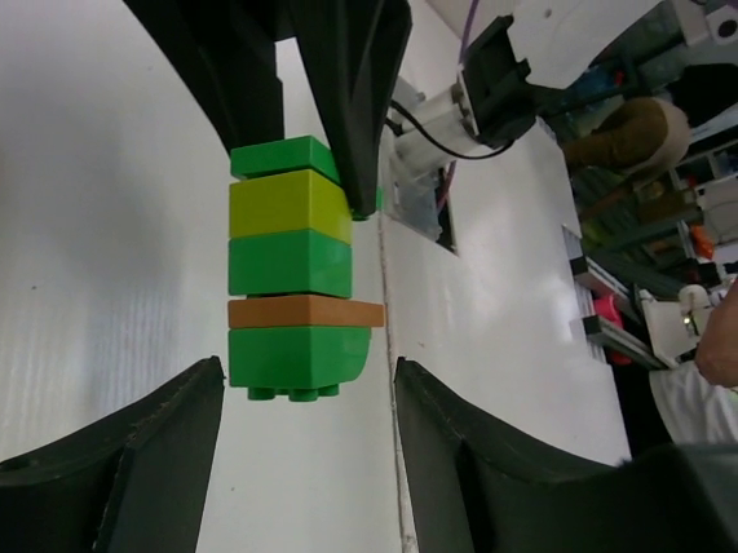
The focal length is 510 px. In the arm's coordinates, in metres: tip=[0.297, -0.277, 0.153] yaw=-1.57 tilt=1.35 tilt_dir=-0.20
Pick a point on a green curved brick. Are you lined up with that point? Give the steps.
Green curved brick: pixel (274, 361)
Where the gripper would land, going straight down: (292, 378)
Error right in the picture ≈ -0.002 m
Error up in the picture ≈ 0.006 m
Picture right, in the arm's axes = (cos(yaw), sin(yaw)) = (cos(-1.57), sin(-1.57)) = (0.001, -1.000)
Picture up, in the arm's axes = (-sin(yaw), cos(yaw)) = (1.000, 0.001)
Move = error right × picture right + error up × picture up = -0.002 × (0.001, -1.000) + 0.006 × (1.000, 0.001) = (0.006, 0.002) m
Goal = tip + move = (0.297, -0.277) + (0.006, 0.002) = (0.303, -0.275) m
Distance to move = √(0.006² + 0.002²) = 0.006 m
Lined up (within 0.02 m)? 0.006 < 0.02, so yes
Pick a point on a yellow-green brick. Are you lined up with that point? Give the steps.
Yellow-green brick: pixel (291, 200)
Where the gripper would land, going straight down: (292, 378)
Error right in the picture ≈ -0.011 m
Error up in the picture ≈ 0.052 m
Picture right, in the arm's axes = (cos(yaw), sin(yaw)) = (cos(-1.57), sin(-1.57)) = (0.001, -1.000)
Picture up, in the arm's axes = (-sin(yaw), cos(yaw)) = (1.000, 0.001)
Move = error right × picture right + error up × picture up = -0.011 × (0.001, -1.000) + 0.052 × (1.000, 0.001) = (0.052, 0.011) m
Goal = tip + move = (0.297, -0.277) + (0.052, 0.011) = (0.349, -0.266) m
Distance to move = √(0.052² + 0.011²) = 0.053 m
Lined up (within 0.02 m)? 0.053 ≥ 0.02, so no
